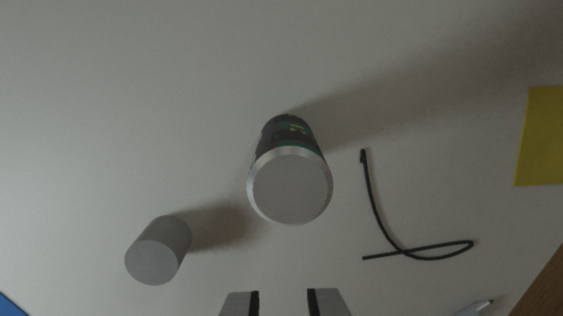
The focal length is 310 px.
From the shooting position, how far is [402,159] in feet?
1.04

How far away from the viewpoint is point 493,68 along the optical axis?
0.29 meters

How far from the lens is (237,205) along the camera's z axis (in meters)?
0.33

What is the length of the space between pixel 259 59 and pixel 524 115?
267mm

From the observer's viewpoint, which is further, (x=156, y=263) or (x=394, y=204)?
(x=394, y=204)

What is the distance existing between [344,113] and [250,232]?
165 mm

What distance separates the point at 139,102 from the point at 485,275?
1.405ft

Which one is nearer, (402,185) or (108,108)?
(108,108)

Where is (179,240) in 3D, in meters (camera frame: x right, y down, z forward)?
(-0.104, 0.084, 0.309)

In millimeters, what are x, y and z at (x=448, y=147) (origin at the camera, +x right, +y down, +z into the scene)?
(171, -11, 314)

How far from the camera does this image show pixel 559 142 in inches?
12.19

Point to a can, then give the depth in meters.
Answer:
(288, 174), 0.180 meters

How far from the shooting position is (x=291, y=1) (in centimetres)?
27.4

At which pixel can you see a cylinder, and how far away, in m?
(158, 250), 0.291 m

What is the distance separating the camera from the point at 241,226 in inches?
13.37

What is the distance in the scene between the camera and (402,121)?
1.004 feet

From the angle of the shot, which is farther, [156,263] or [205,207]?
[205,207]

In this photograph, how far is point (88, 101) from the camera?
0.984 feet

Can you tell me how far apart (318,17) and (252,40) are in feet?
0.21
